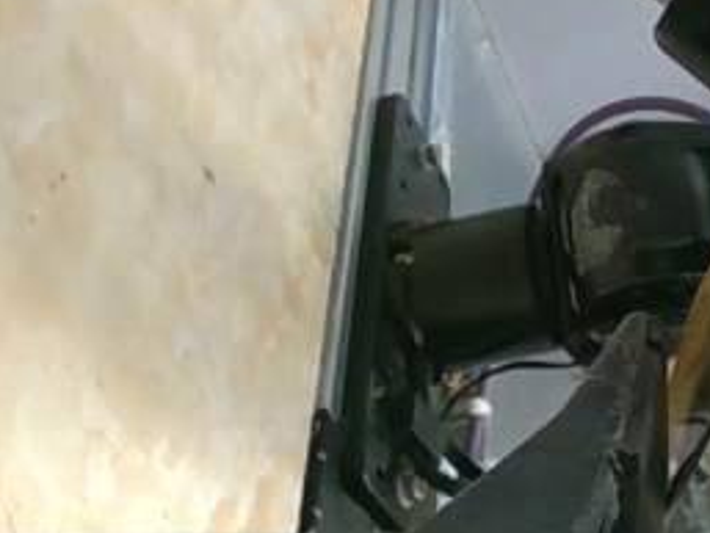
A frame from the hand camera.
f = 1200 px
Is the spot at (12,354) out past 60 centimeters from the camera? No.
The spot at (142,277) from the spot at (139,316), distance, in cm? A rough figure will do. 1
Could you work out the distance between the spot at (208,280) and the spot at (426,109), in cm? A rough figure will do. 26
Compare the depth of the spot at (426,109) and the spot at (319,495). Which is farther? spot at (426,109)
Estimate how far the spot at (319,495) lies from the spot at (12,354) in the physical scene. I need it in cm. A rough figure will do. 15
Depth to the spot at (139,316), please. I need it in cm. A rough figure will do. 34
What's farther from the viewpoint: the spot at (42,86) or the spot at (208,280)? spot at (208,280)
